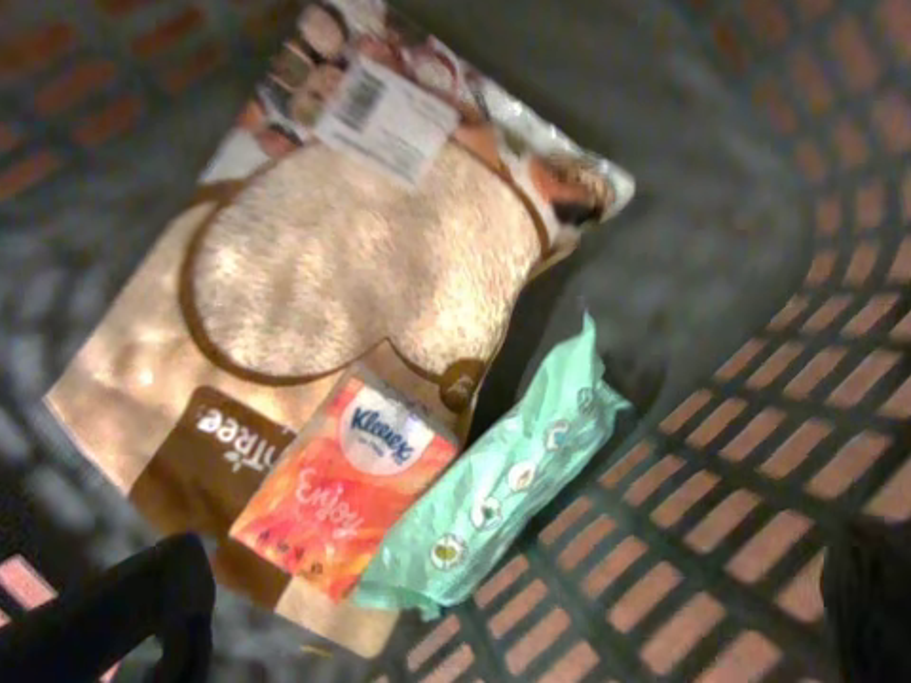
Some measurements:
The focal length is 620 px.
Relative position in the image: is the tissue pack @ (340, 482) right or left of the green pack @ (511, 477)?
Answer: left
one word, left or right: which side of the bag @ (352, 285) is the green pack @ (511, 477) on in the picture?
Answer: right
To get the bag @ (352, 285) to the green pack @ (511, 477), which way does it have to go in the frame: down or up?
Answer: down
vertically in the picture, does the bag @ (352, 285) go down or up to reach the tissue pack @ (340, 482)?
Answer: down
